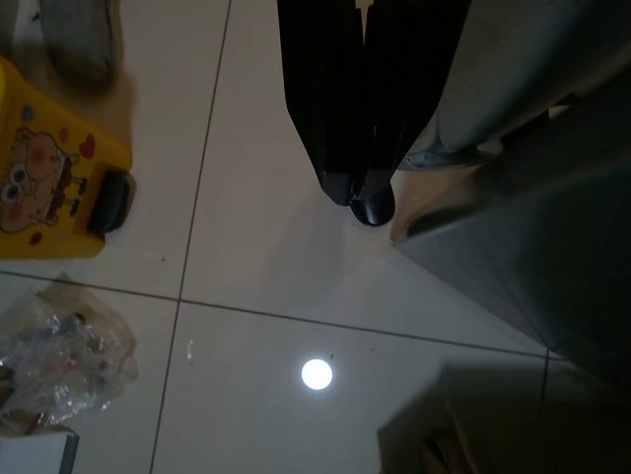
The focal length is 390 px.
Query: How far is point column 183, row 202 from where the picture was taken?
A) 26 in B) 52 in
Result: A) 26 in
Query: how far between point column 83, row 163 and point column 349, row 344
A) 19 in B) 10 in
Result: A) 19 in
Query: Distance of the yellow stool seen at column 49, row 188 from the lens?
A) 19 in B) 32 in
Result: A) 19 in
Query: how much deeper in the frame is point column 203, row 394 than point column 83, row 163
A) 4 in B) 8 in
Result: A) 4 in
Query: How far is the yellow stool seen at column 49, row 188 located from point column 269, row 378?
A) 25 in B) 16 in
Result: B) 16 in
Query: distance camera point column 139, row 357
A) 25 in B) 61 in C) 39 in
Result: A) 25 in
